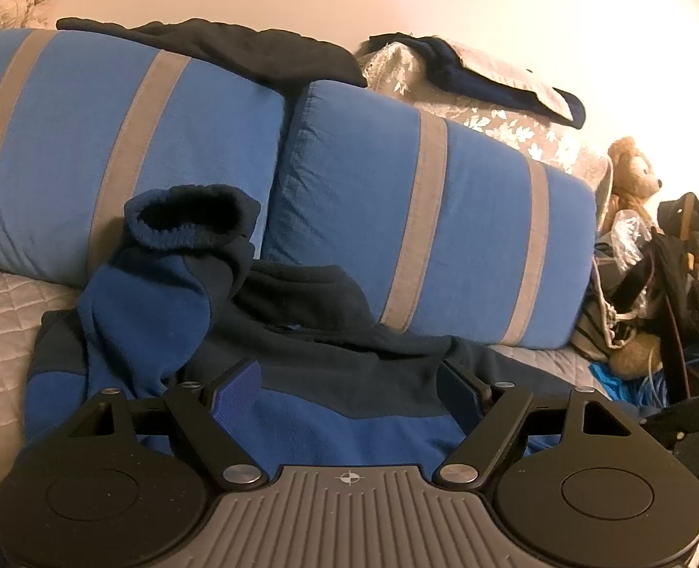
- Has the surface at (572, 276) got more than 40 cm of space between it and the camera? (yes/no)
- Yes.
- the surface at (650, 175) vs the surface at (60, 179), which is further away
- the surface at (650, 175)
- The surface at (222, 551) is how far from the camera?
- Roughly 4.0 cm from the viewpoint.
